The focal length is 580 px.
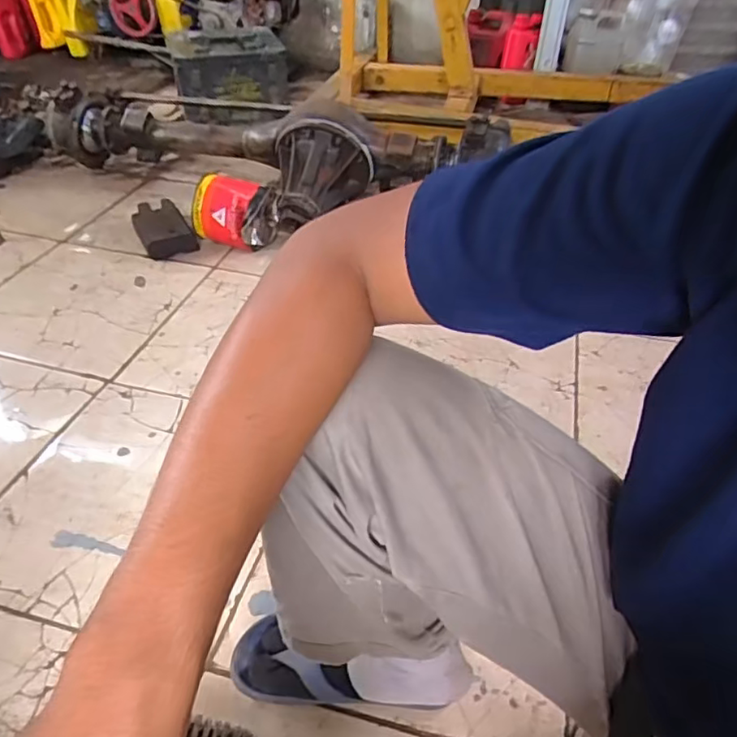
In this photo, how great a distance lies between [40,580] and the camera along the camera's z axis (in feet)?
2.463

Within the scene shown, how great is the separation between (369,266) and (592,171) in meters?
0.112

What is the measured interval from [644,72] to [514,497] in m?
2.117

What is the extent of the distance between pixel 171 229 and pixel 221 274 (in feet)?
0.674

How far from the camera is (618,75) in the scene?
1911 millimetres

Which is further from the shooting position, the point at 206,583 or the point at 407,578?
the point at 407,578

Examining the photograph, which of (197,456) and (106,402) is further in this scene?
(106,402)

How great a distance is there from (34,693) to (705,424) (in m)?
0.743

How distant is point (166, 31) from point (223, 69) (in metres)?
0.555

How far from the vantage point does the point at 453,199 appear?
0.277 metres

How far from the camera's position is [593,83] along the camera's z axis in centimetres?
194.3

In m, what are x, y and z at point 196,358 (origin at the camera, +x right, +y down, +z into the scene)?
(-0.331, -0.019, 1.114)

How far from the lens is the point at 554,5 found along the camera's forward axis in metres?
1.959

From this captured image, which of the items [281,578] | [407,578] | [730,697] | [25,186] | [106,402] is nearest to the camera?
[730,697]

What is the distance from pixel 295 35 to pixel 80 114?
1235 millimetres

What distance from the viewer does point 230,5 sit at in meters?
2.294

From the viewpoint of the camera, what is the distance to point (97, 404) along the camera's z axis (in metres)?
1.012

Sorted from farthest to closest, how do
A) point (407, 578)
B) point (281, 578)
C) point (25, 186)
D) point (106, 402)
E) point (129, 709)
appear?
point (25, 186) → point (106, 402) → point (281, 578) → point (407, 578) → point (129, 709)

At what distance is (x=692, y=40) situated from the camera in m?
1.992

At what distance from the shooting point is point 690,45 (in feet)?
6.561

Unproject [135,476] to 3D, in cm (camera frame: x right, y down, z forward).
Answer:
(-35.6, 16.6, 88.6)

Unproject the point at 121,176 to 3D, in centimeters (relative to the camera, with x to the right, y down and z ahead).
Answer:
(-74.5, -57.8, 176.3)

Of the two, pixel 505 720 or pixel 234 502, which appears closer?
pixel 234 502
